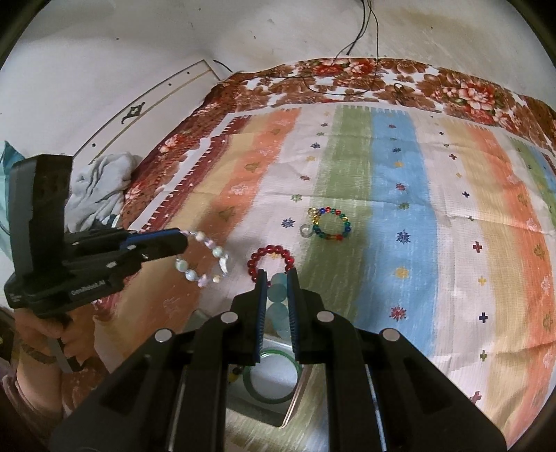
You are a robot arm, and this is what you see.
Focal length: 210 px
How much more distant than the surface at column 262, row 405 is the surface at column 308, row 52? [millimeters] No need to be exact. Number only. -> 610
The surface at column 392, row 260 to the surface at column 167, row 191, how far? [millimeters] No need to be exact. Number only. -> 554
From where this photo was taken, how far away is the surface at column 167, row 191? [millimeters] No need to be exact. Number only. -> 530
